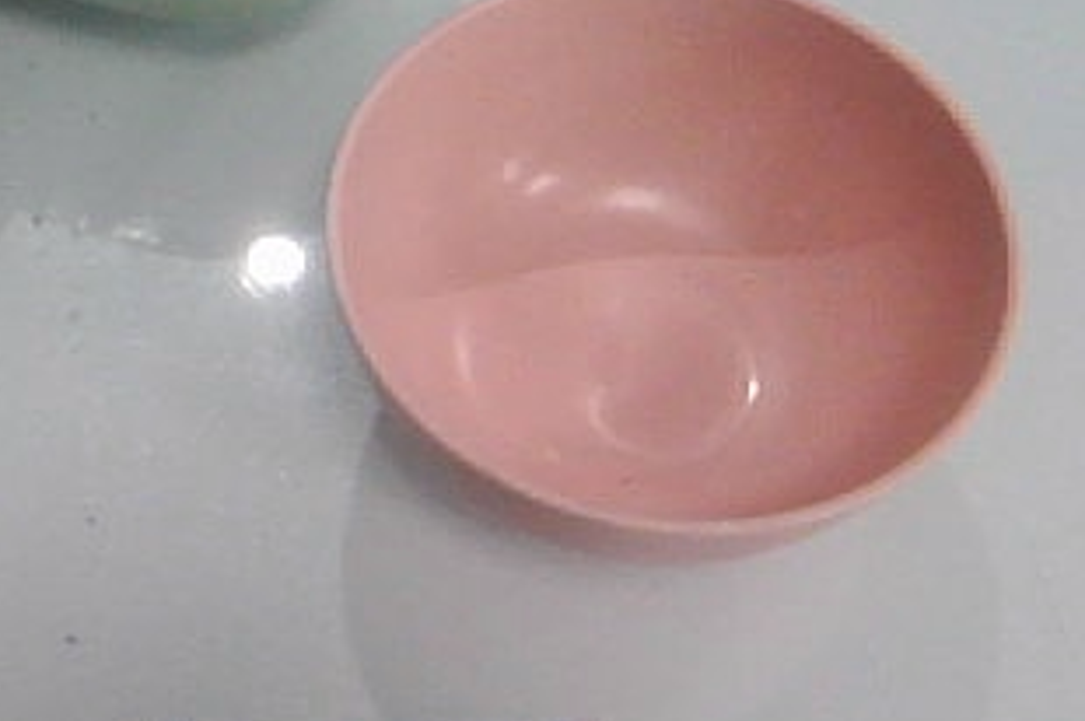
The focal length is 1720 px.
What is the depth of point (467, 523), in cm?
36.8
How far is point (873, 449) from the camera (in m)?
0.331
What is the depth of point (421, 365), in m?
0.360
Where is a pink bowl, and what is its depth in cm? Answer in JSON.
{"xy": [680, 264], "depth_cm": 38.5}
